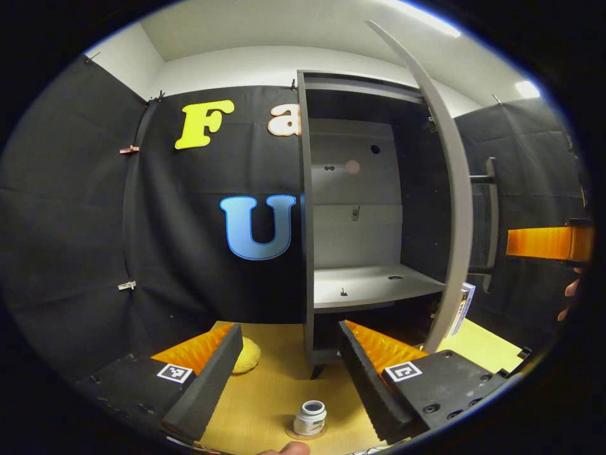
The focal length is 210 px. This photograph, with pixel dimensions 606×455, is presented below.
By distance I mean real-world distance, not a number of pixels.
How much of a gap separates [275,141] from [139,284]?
958 mm

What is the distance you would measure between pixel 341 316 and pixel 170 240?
0.751 metres

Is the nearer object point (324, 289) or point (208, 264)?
point (324, 289)

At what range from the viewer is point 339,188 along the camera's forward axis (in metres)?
0.650

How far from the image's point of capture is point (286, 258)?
31.70 inches

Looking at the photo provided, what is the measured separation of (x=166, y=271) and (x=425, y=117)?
45.61 inches

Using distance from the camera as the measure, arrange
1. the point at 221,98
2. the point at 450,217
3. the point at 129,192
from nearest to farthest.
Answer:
the point at 450,217
the point at 129,192
the point at 221,98

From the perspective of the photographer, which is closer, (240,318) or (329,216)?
(329,216)

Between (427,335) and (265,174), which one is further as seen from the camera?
(265,174)

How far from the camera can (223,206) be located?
2.500ft

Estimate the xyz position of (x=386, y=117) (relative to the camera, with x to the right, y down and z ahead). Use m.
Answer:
(0.299, -0.428, 0.562)

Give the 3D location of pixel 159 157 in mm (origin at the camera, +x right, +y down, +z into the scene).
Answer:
(-648, -372, 699)

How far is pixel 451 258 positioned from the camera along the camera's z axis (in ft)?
1.256

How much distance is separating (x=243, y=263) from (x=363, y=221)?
0.498 m

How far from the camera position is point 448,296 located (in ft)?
1.203

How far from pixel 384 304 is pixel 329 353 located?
34.9 cm

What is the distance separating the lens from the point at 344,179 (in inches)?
25.60

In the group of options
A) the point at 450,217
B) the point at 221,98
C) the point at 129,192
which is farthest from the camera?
the point at 221,98

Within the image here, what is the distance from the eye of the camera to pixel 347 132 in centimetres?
64.3

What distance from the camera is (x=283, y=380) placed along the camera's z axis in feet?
1.367

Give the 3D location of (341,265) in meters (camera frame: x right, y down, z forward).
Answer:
(0.129, 0.144, 0.656)

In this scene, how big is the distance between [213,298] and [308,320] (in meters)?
0.587

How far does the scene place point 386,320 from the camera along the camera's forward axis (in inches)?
22.23
